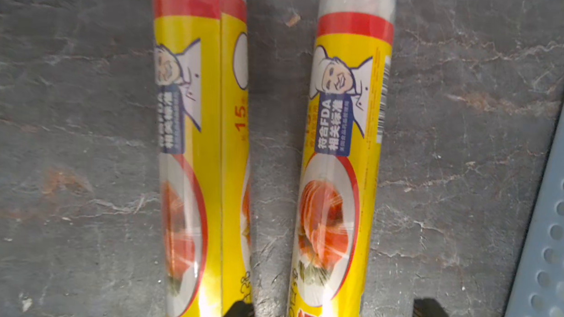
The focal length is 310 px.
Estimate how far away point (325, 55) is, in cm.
14.4
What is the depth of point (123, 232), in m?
0.16
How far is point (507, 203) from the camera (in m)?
0.21
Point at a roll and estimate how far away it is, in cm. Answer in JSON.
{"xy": [357, 1], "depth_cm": 14.1}
